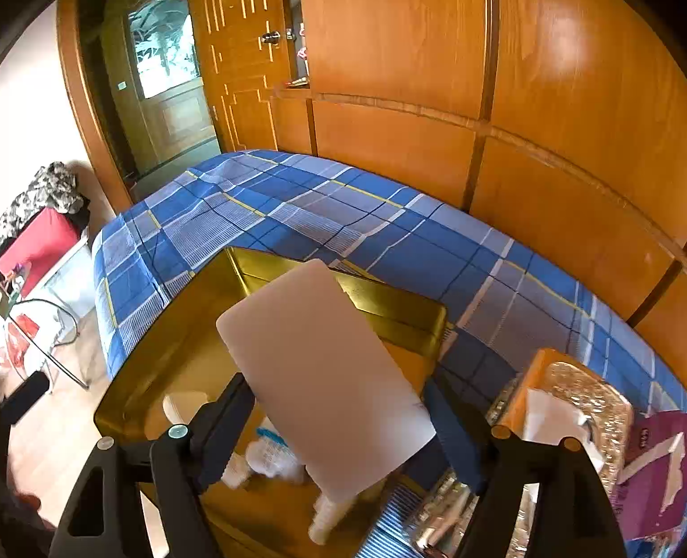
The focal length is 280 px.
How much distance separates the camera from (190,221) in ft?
1.534

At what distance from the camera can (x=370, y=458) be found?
0.313 feet

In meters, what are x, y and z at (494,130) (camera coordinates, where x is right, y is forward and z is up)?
(0.225, 0.322, 0.227)

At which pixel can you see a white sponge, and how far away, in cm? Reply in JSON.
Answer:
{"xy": [318, 368], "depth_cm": 10.5}

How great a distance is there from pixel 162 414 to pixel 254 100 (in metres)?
1.481

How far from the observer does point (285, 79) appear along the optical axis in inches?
38.61

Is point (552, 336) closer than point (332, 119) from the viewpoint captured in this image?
Yes

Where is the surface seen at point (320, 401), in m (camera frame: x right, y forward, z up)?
(-0.009, 0.101, -0.048)

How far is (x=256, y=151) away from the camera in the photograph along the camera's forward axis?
0.693m

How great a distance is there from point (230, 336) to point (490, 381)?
247 mm

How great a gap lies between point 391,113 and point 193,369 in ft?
1.650

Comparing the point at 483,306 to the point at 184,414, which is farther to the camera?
the point at 483,306

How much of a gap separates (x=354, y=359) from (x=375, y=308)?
18.4 cm

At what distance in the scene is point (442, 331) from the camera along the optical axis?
22.2cm

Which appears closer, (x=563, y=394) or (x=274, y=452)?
(x=563, y=394)

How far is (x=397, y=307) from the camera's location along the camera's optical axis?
0.896 feet

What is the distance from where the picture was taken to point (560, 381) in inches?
5.24

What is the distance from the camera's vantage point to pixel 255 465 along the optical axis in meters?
0.165
